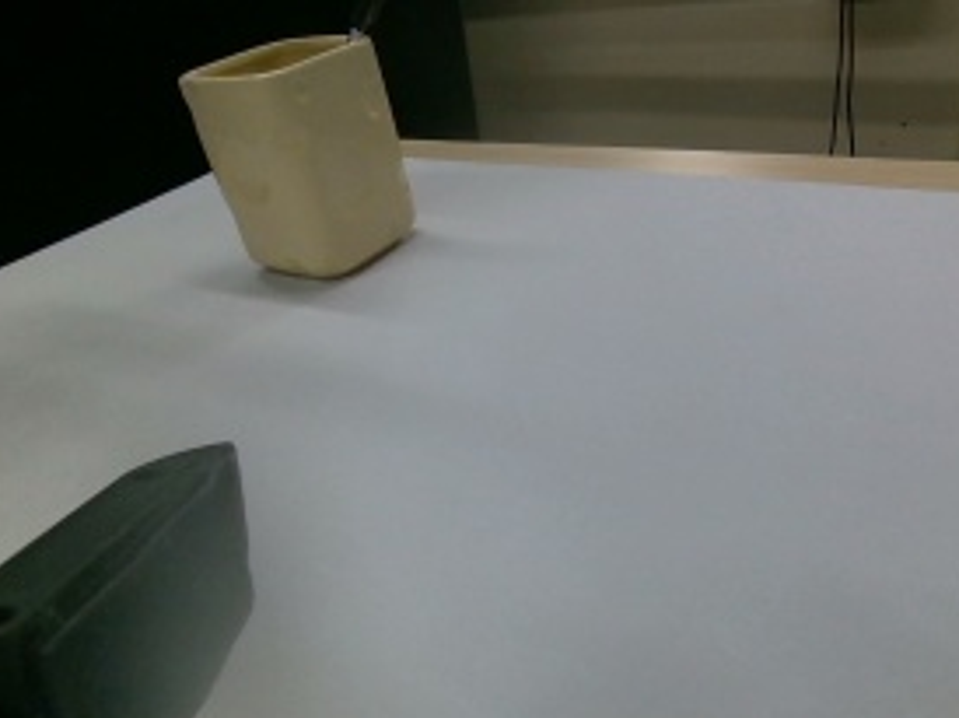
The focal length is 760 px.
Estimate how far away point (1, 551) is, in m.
0.270
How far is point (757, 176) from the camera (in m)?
0.497
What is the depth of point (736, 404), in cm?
26.9
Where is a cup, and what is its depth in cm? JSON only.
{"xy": [288, 103], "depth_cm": 35.8}
